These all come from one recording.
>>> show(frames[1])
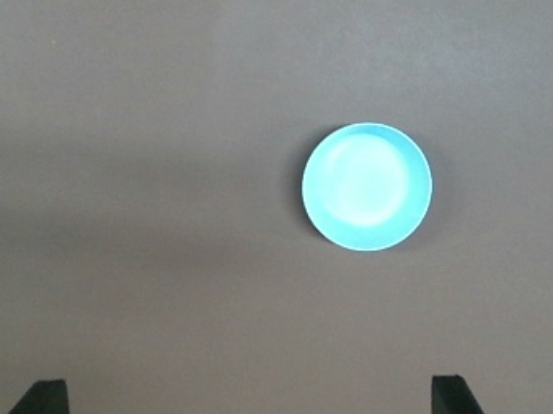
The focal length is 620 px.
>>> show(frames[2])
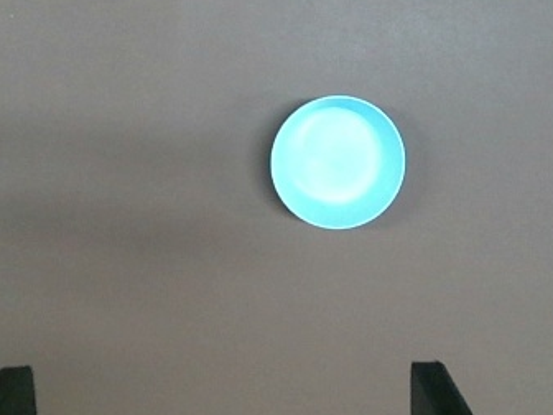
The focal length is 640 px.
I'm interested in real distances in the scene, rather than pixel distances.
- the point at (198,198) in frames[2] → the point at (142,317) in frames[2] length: 0.13 metres.
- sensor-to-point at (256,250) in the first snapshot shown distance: 0.63 metres.
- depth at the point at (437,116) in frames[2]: 0.61 metres.
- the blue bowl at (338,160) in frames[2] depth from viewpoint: 0.61 metres.
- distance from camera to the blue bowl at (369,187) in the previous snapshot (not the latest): 0.61 metres.
